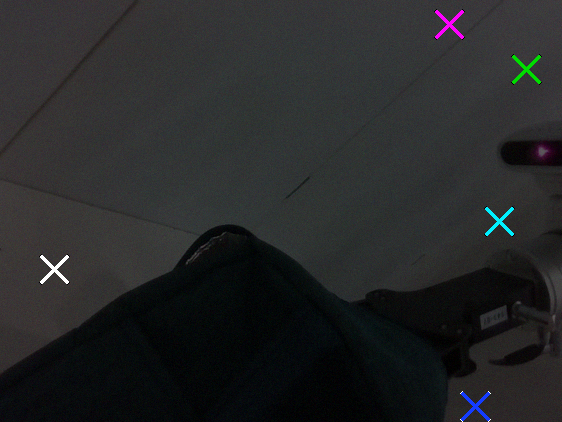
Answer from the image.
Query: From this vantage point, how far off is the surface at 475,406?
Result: Roughly 56.1 in from the viewpoint.
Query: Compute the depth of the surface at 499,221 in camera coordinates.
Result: The surface at 499,221 sits about 57.8 in away.
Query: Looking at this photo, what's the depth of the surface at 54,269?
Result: The depth is 16.1 in.
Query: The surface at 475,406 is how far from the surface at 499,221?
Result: Roughly 19.6 in.
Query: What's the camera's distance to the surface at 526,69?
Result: Maybe 31.8 in.
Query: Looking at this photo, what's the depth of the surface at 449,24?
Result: Close to 23.9 in.
